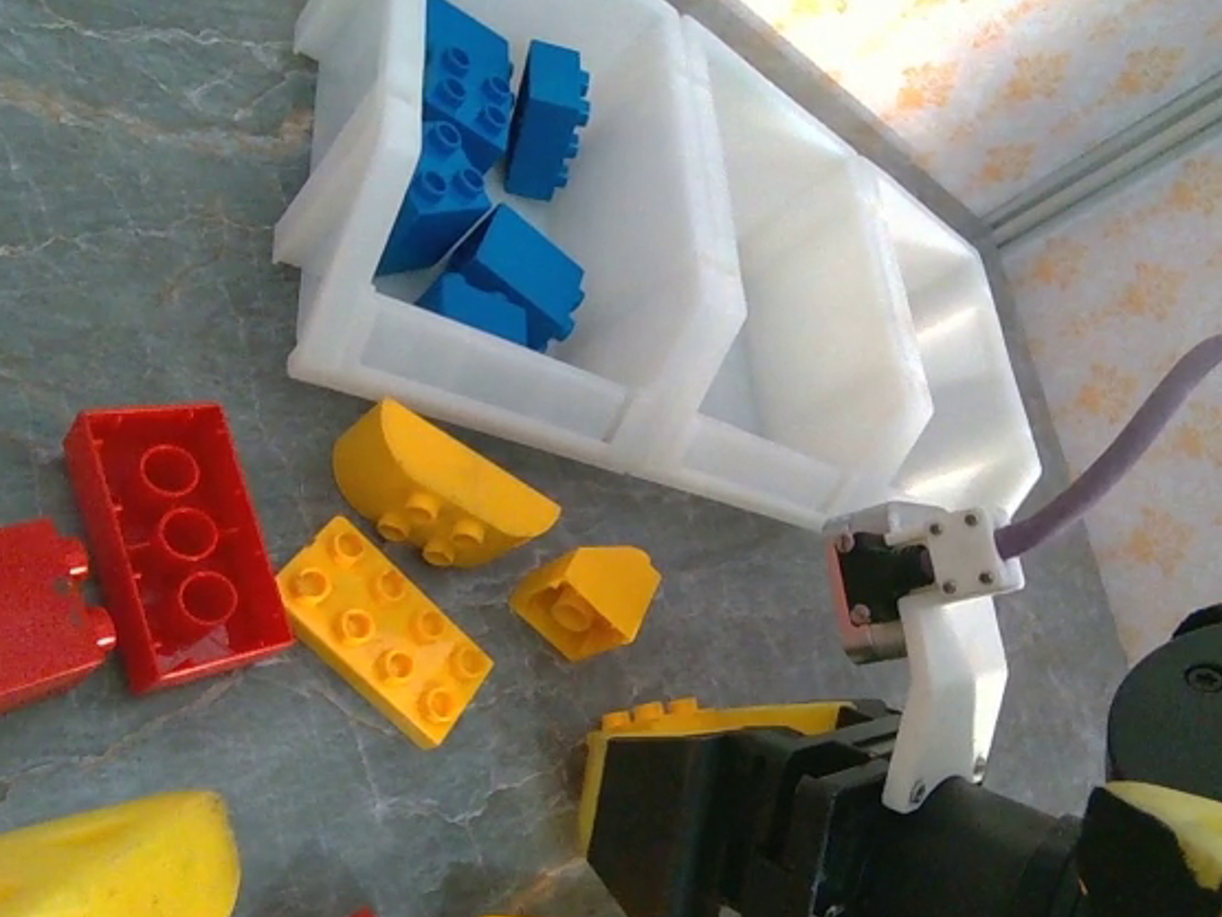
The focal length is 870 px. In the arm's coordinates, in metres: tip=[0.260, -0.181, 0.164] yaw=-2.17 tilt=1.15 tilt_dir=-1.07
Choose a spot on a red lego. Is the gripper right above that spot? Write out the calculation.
Red lego: pixel (154, 471)
Spot straight below the gripper: (175, 909)
Gap right in the picture ≈ -0.032 m
Gap up in the picture ≈ 0.093 m
Picture right, in the arm's axes = (cos(yaw), sin(yaw)) = (cos(-2.17), sin(-2.17)) = (-0.564, -0.826)
Picture up, in the arm's axes = (-sin(yaw), cos(yaw)) = (0.826, -0.564)
Move = gap right × picture right + gap up × picture up = -0.032 × (-0.564, -0.826) + 0.093 × (0.826, -0.564) = (0.095, -0.026) m
Target = tip + move = (0.260, -0.181) + (0.095, -0.026) = (0.355, -0.207) m
Length of the move = √(0.095² + (-0.026)²) = 0.098 m
Lined up (within 0.02 m)? 0.098 ≥ 0.02, so no
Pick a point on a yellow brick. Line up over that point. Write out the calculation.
Yellow brick: pixel (434, 493)
Spot straight below the gripper: (175, 909)
Gap right in the picture ≈ 0.034 m
Gap up in the picture ≈ 0.107 m
Picture right, in the arm's axes = (cos(yaw), sin(yaw)) = (cos(-2.17), sin(-2.17)) = (-0.564, -0.826)
Picture up, in the arm's axes = (-sin(yaw), cos(yaw)) = (0.826, -0.564)
Move = gap right × picture right + gap up × picture up = 0.034 × (-0.564, -0.826) + 0.107 × (0.826, -0.564) = (0.069, -0.088) m
Target = tip + move = (0.260, -0.181) + (0.069, -0.088) = (0.329, -0.269) m
Length of the move = √(0.069² + (-0.088)²) = 0.112 m
Lined up before the move (within 0.02 m)? 0.112 ≥ 0.02, so no
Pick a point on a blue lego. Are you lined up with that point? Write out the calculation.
Blue lego: pixel (550, 113)
Spot straight below the gripper: (175, 909)
Gap right in the picture ≈ 0.051 m
Gap up in the picture ≈ 0.267 m
Picture right, in the arm's axes = (cos(yaw), sin(yaw)) = (cos(-2.17), sin(-2.17)) = (-0.564, -0.826)
Picture up, in the arm's axes = (-sin(yaw), cos(yaw)) = (0.826, -0.564)
Move = gap right × picture right + gap up × picture up = 0.051 × (-0.564, -0.826) + 0.267 × (0.826, -0.564) = (0.192, -0.193) m
Target = tip + move = (0.260, -0.181) + (0.192, -0.193) = (0.452, -0.374) m
Length of the move = √(0.192² + (-0.193)²) = 0.272 m
Lined up (within 0.02 m)? 0.272 ≥ 0.02, so no
